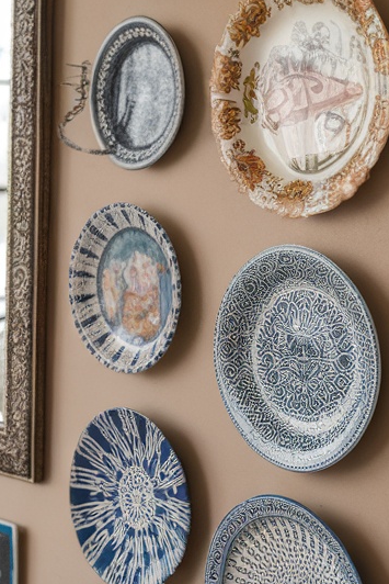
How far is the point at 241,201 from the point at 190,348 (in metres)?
0.23

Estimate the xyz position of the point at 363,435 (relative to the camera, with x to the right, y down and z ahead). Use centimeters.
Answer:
(20, 17, 136)

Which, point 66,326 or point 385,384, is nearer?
point 385,384

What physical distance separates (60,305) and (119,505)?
0.33 metres

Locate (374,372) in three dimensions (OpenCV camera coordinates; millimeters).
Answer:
(212, 95, 1329)

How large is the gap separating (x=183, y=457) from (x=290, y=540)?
23cm

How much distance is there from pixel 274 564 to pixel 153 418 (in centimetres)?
31

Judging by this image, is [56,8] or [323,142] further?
[56,8]

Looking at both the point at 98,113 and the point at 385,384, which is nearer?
the point at 385,384

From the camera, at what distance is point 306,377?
1425mm

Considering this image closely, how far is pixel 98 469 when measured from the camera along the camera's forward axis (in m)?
1.75

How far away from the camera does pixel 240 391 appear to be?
59.3 inches

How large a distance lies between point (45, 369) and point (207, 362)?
0.38 metres

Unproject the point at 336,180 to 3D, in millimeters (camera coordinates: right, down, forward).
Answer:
(175, -137, 1372)

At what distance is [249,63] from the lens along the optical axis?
1482mm

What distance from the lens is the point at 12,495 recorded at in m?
1.95

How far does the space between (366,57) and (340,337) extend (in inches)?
13.5

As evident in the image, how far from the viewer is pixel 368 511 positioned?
1.39 m

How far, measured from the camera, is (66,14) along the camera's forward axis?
1.79 m

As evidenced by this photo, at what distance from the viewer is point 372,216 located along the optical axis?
1.36 metres

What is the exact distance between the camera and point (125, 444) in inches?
66.8
